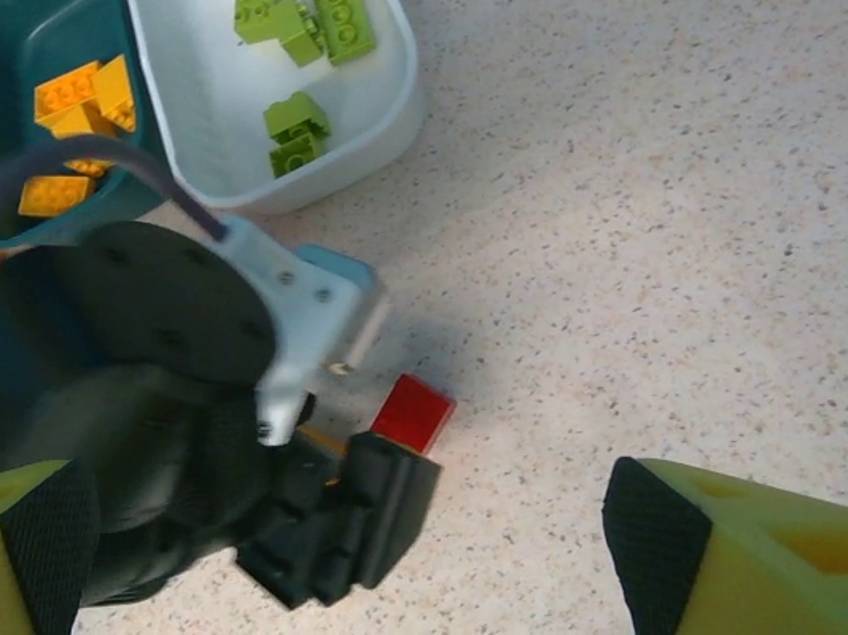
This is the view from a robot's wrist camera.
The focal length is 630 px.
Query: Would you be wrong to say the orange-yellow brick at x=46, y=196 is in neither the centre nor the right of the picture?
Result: no
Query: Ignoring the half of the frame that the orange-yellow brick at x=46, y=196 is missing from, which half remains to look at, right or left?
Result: left
